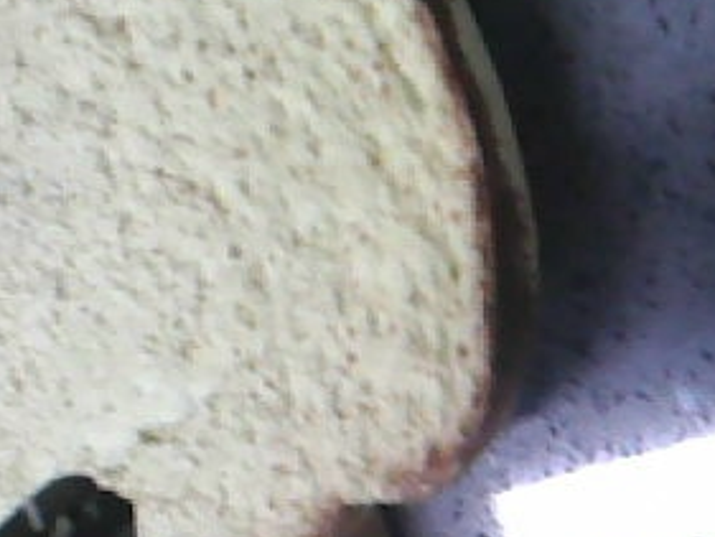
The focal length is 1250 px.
Query: Judging from the image, how far is pixel (230,355) from pixel (606,87) in m?
Result: 0.074 m
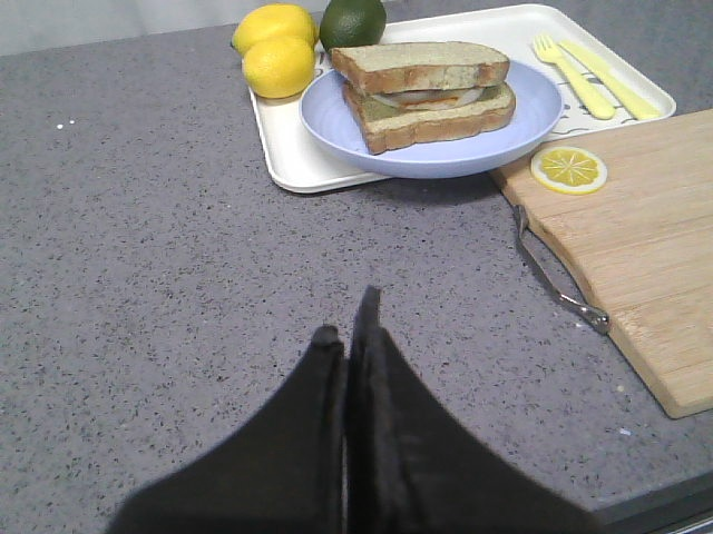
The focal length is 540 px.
Query: Judging from the image, how far is pixel (398,79) from pixel (511,516) in m?
Result: 0.404 m
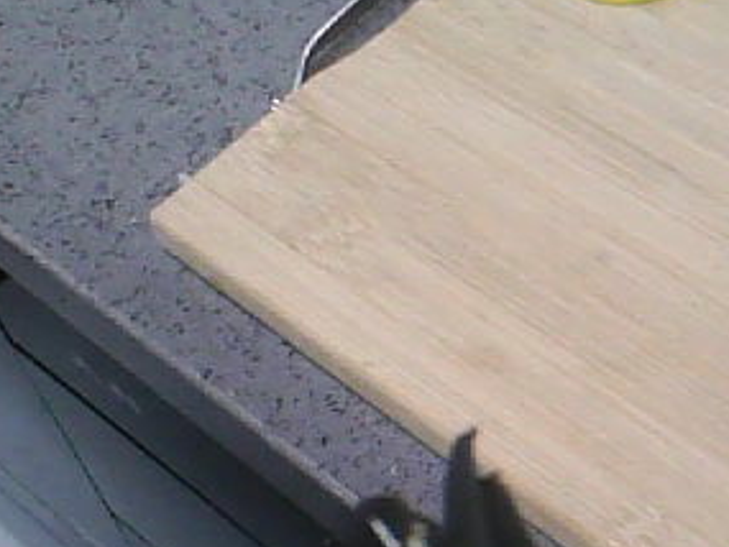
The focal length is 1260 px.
Query: Judging from the image, how far is pixel (3,520) from pixel (326,154) in m?
Result: 0.945 m
